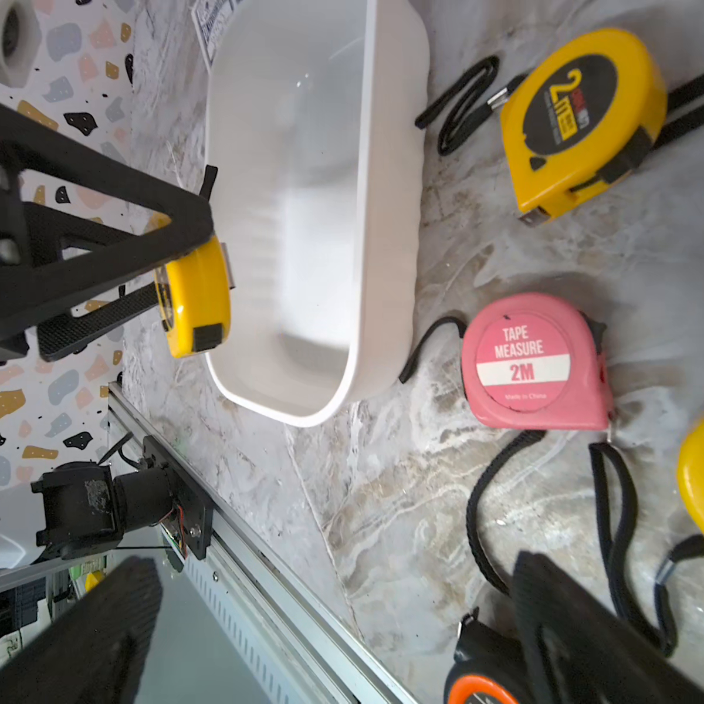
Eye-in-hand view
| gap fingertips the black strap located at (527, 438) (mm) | 132 |
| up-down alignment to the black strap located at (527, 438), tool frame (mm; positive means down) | 33 |
